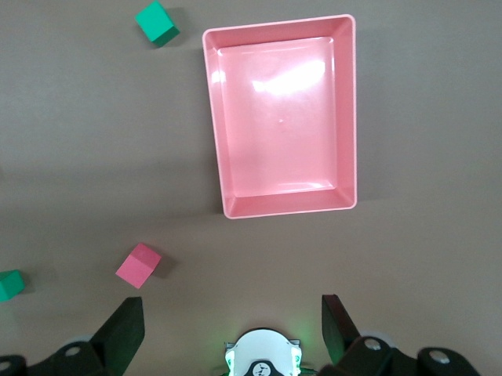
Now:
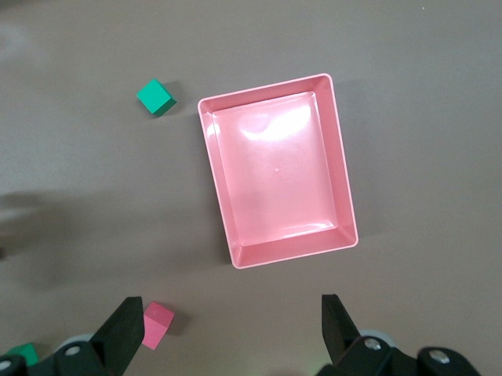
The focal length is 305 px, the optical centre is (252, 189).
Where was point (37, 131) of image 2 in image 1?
[21, 48]
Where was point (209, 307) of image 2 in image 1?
[197, 254]
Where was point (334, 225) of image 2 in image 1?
[333, 186]
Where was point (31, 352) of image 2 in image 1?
[18, 280]
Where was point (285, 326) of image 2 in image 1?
[271, 279]
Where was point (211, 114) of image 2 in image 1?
[217, 51]
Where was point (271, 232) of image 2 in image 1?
[267, 186]
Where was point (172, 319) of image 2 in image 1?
[158, 261]
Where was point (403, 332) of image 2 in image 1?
[384, 297]
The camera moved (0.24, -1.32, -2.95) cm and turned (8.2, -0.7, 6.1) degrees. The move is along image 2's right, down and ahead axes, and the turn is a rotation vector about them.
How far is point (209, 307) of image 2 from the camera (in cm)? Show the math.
Same point in image 1: (197, 254)
Lens distortion: small
Without the rotation = (197, 254) rotated by (-8.2, 0.7, -6.1) degrees = (208, 307)
Parallax in x = 208 - 209 = -1 px, too small to triangulate
Estimated depth ~ 69.3 cm
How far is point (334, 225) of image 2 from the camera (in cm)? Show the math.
Same point in image 1: (333, 186)
Lens distortion: small
Without the rotation = (333, 186) rotated by (-8.2, 0.7, -6.1) degrees = (339, 221)
Parallax in x = 339 - 334 = 5 px, too small to triangulate
Estimated depth ~ 66.3 cm
